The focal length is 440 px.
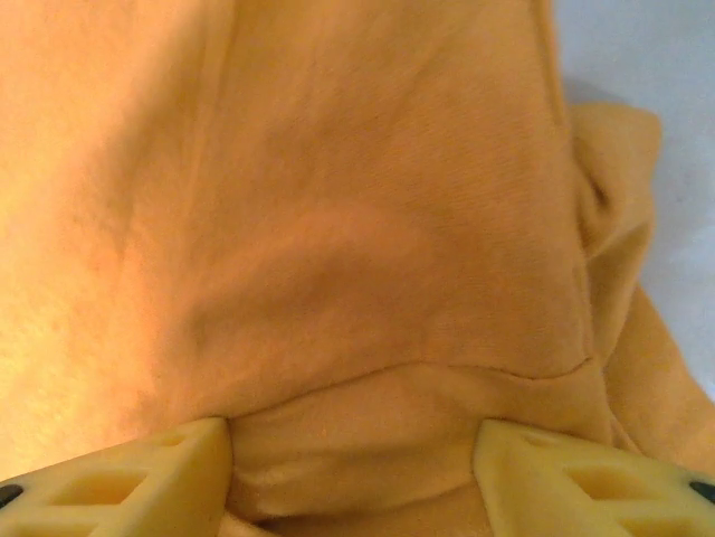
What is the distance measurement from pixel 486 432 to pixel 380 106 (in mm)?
63

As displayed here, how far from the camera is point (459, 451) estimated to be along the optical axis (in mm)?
86

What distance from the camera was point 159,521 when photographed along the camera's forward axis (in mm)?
62

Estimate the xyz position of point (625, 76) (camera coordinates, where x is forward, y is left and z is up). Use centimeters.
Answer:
(7.7, -4.7, 3.5)

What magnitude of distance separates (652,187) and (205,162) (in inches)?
3.36

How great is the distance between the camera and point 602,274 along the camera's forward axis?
8.1 cm

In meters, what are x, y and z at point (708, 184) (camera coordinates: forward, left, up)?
(0.077, -0.062, 0.016)

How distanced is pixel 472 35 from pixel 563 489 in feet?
0.241

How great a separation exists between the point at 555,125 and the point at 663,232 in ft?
0.095

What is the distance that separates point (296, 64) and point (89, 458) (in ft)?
0.252

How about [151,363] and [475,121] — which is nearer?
[475,121]

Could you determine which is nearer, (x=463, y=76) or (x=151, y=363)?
(x=463, y=76)

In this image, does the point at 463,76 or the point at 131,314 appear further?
the point at 131,314

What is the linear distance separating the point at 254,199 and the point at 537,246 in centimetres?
5.4

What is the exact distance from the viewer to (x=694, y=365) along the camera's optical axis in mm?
83

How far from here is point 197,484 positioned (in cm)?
7.5

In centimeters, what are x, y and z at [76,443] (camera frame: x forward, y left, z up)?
(11.0, 7.1, -4.3)

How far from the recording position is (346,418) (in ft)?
0.276

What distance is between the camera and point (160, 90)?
8.5 cm

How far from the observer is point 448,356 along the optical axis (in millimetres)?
83

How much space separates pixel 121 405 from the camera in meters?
0.103
